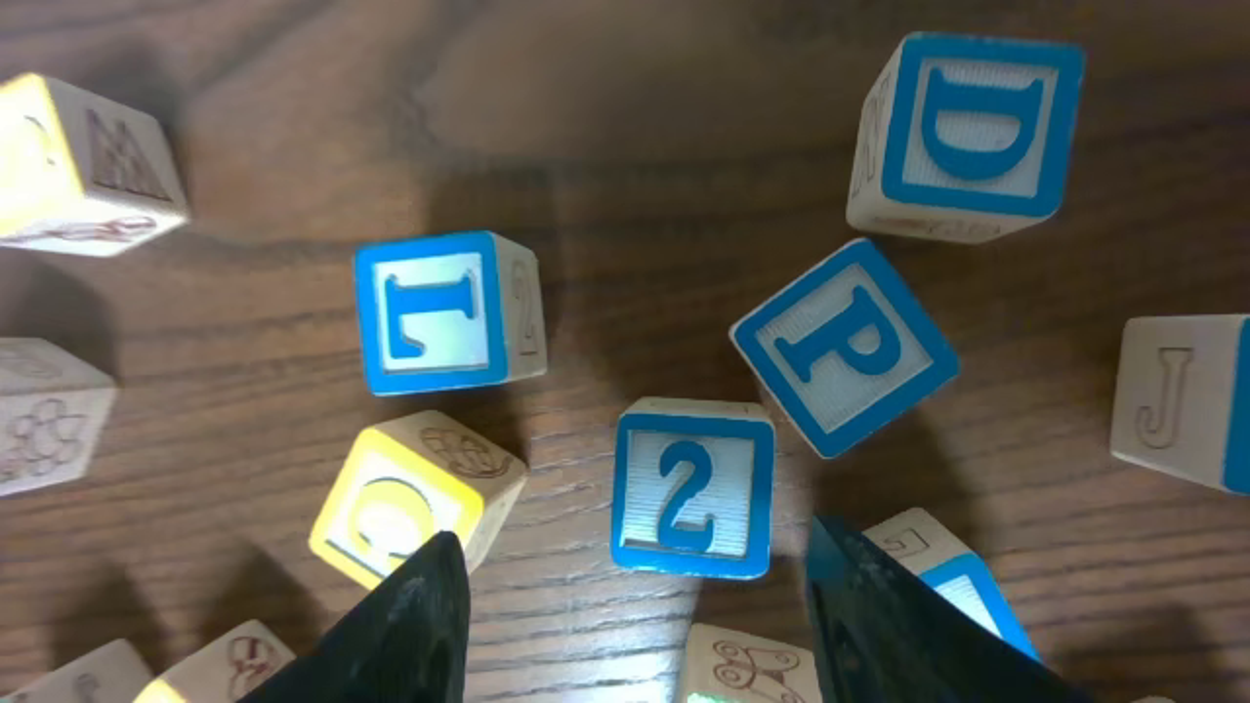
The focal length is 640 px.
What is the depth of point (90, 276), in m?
0.173
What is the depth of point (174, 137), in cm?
16.9
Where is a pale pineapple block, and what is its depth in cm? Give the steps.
Pixel: (59, 393)
Endpoints: (58, 348), (58, 483)
Size in the image = 483 - 348 = 135 px
True size ≈ 3.6 cm
Distance = focal length * true size / size in the image = 640 * 3.6 / 135 = 17.1 cm
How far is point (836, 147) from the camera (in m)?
0.143
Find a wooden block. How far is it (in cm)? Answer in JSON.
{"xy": [92, 198], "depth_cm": 14.1}
